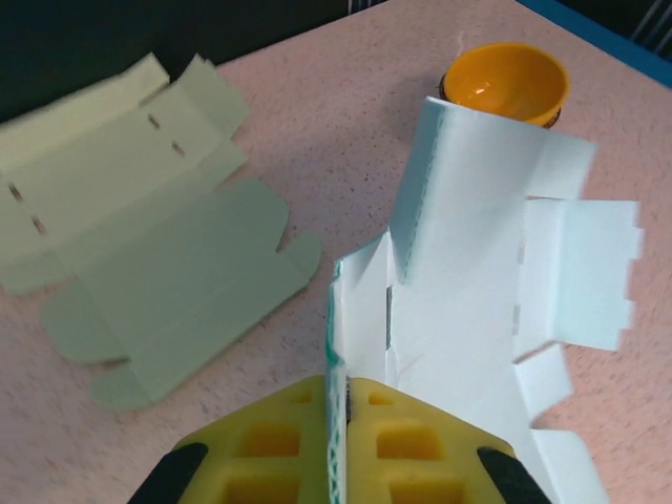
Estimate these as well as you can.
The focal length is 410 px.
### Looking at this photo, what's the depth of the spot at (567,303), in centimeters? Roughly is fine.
21 cm

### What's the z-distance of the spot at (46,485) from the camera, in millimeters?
268 mm

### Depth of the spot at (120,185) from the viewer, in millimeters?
394 mm

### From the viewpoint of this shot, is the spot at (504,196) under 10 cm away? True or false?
false

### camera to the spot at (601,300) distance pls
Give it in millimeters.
219 mm

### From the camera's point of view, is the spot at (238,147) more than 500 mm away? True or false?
false

